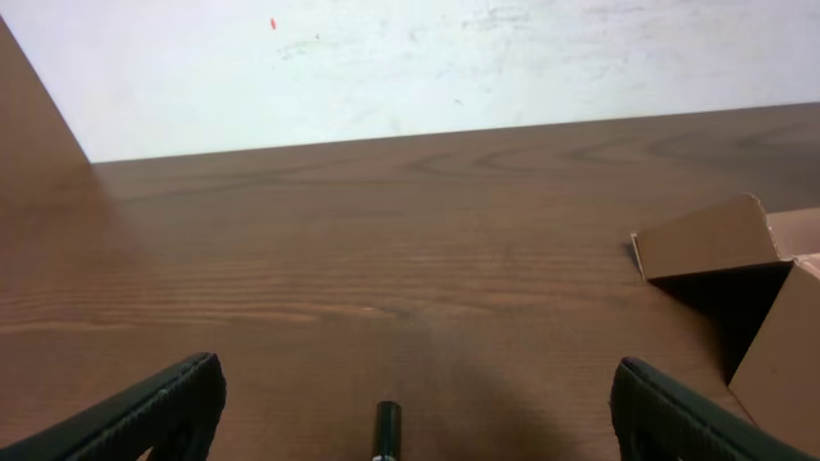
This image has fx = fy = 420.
With respect to the fingers, the box at (727, 237) is located on the right.
Projected onto the approach axis, the distance from the fingertips to the box at (727, 237) comes to one hundred thirty-five millimetres.
